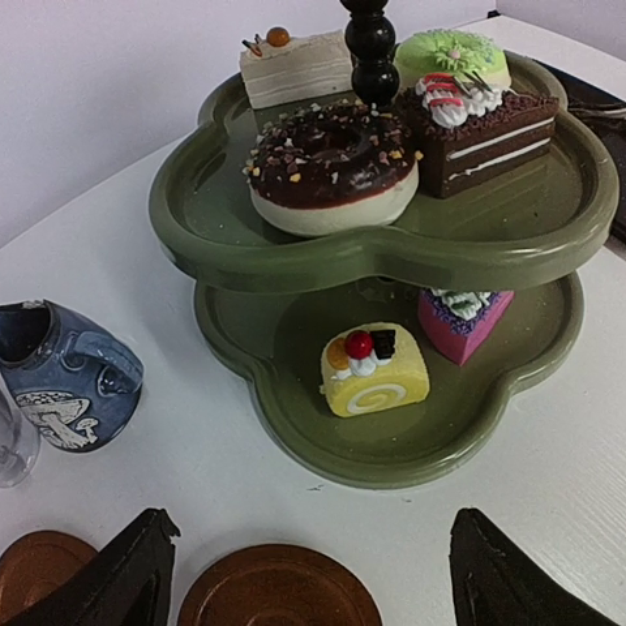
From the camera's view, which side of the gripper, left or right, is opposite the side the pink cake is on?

left

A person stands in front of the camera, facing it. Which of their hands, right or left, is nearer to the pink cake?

left

